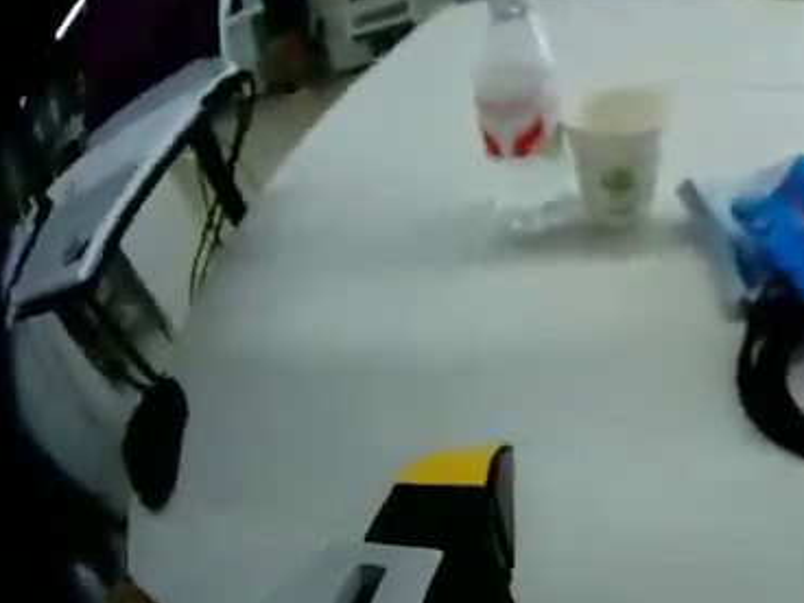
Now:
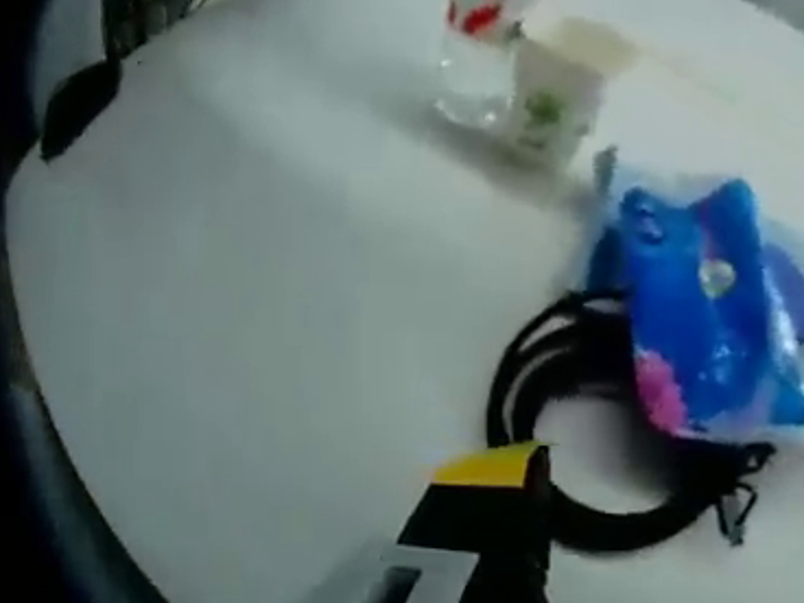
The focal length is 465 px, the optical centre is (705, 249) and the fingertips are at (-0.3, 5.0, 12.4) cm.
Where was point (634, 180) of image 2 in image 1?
[725, 195]
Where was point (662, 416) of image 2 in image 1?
out of view
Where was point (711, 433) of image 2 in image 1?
out of view
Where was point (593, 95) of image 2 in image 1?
[656, 147]
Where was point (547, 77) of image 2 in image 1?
[611, 154]
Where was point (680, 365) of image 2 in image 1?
out of view
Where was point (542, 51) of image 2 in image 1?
[600, 137]
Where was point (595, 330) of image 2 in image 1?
[774, 312]
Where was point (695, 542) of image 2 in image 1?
out of view
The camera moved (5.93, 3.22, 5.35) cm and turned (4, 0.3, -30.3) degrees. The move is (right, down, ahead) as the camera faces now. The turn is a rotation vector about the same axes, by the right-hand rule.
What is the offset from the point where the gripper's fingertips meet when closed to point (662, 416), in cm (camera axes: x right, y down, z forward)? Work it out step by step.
Match in image 1: out of view, so can't triangulate
Depth ≈ 16.7 cm
Right of the camera ≈ -1.6 cm
Down from the camera ≈ 6.3 cm
From the fingertips = (right, down, depth) − fingertips = (-1.6, 6.3, 16.7) − (-0.3, 5.0, 12.4) = (-1.3, 1.3, 4.3) cm
Between the fingers? no
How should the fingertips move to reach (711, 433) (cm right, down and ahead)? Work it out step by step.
Match in image 1: out of view, so can't triangulate
Depth ≈ 17.0 cm
Right of the camera ≈ 0.2 cm
Down from the camera ≈ 7.1 cm
From the fingertips = (right, down, depth) − fingertips = (0.2, 7.1, 17.0) − (-0.3, 5.0, 12.4) = (0.5, 2.1, 4.6) cm
Between the fingers? no
